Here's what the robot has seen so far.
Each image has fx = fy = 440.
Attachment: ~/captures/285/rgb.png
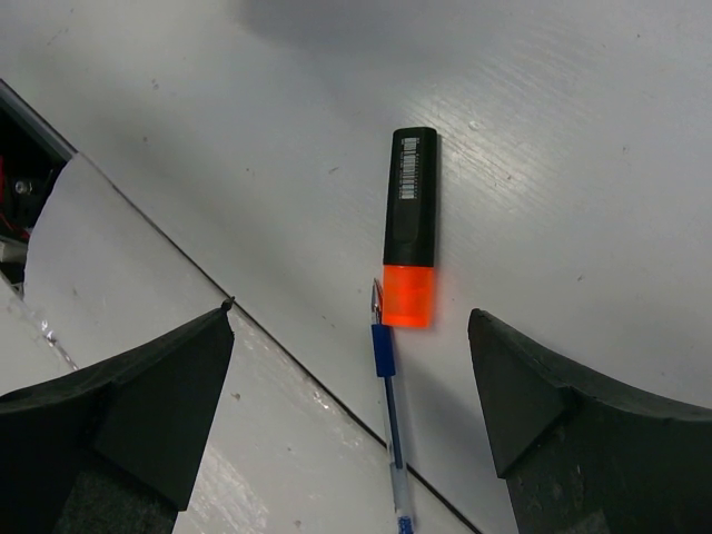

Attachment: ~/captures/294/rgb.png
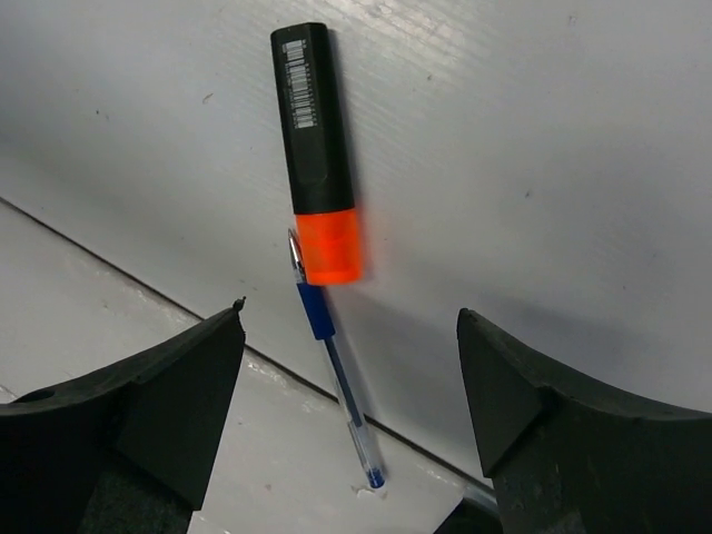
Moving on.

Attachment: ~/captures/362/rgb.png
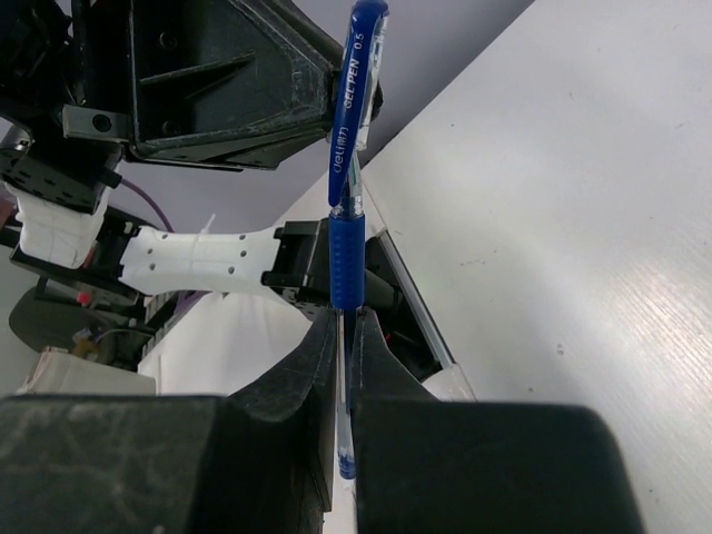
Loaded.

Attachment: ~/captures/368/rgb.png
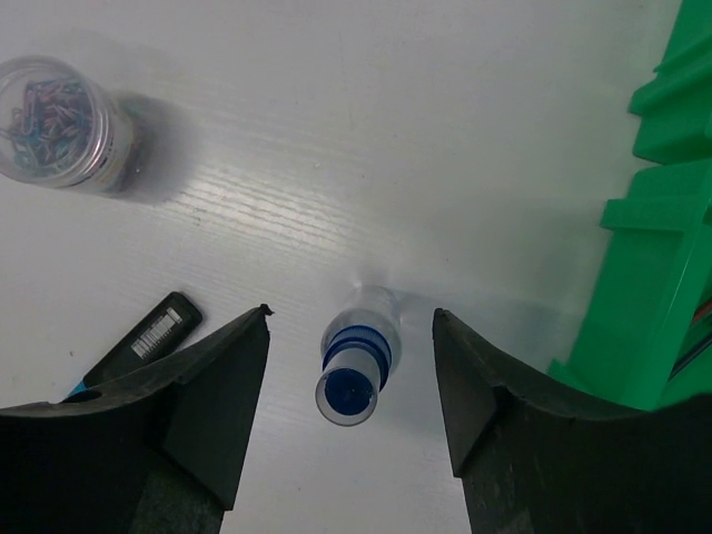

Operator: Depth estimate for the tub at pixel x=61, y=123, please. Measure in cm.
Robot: About 19.7 centimeters.
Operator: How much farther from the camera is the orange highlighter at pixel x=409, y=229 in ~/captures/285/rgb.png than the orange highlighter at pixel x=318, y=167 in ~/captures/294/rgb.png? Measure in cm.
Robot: 4.8 centimeters.
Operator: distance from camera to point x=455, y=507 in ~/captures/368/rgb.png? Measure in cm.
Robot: About 25.0 centimeters.
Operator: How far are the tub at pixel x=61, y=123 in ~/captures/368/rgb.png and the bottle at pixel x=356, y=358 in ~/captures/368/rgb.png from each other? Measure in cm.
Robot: About 17.9 centimeters.
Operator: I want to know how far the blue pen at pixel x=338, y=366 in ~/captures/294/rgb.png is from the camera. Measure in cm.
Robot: About 21.5 centimeters.
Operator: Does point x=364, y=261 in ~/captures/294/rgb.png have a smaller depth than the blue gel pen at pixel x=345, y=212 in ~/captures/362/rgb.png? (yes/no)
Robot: No.
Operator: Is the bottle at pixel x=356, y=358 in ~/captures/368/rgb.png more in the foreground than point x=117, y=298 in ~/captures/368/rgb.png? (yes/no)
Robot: Yes.
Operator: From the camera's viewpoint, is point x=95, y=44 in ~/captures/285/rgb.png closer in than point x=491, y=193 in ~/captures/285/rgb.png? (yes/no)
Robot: No.
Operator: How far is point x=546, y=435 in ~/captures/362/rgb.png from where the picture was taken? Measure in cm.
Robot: About 3.2 centimeters.
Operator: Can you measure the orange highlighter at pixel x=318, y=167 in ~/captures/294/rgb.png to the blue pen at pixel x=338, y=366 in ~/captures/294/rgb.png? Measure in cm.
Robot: About 9.7 centimeters.
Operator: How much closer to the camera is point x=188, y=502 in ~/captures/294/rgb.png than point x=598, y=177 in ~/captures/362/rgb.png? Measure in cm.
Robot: 28.2 centimeters.
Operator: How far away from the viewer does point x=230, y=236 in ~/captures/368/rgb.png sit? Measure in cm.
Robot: About 24.7 centimeters.
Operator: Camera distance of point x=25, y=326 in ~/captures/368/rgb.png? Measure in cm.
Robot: About 25.8 centimeters.
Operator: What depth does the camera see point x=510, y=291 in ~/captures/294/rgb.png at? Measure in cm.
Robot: About 18.7 centimeters.
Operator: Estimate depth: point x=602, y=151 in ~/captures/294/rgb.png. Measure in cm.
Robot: About 16.1 centimeters.
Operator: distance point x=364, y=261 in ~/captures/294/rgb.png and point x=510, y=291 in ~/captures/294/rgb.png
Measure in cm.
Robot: About 6.5 centimeters.
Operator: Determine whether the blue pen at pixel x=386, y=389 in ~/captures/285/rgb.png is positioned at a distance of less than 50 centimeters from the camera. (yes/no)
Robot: Yes.
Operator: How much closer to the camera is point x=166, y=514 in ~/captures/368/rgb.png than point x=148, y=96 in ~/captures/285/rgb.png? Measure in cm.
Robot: 24.0 centimeters.
